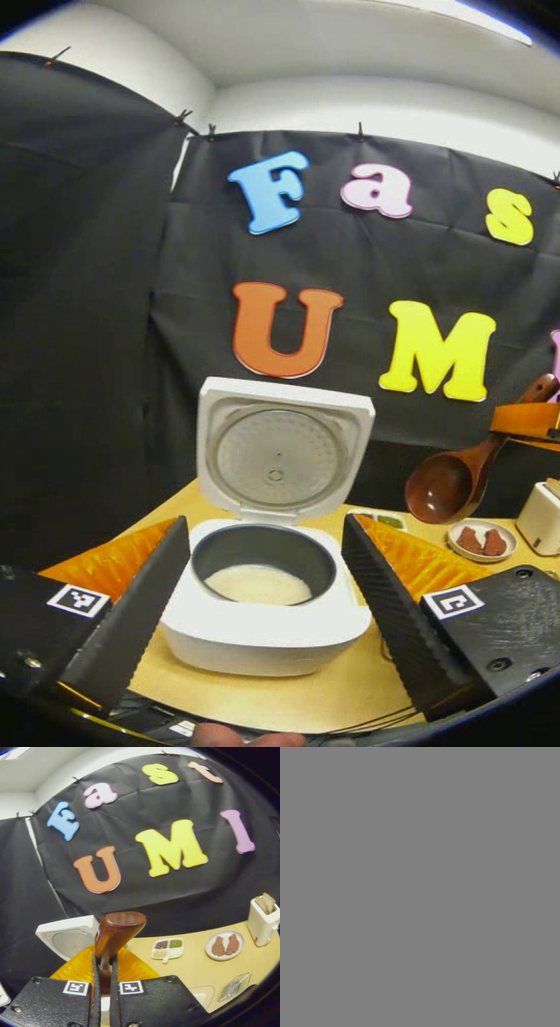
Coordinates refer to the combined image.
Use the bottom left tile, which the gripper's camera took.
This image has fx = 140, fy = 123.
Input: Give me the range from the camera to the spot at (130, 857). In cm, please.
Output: 76.6 centimeters
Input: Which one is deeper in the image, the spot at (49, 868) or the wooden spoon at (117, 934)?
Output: the spot at (49, 868)
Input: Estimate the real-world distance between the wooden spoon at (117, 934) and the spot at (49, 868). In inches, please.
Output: 39.2 inches
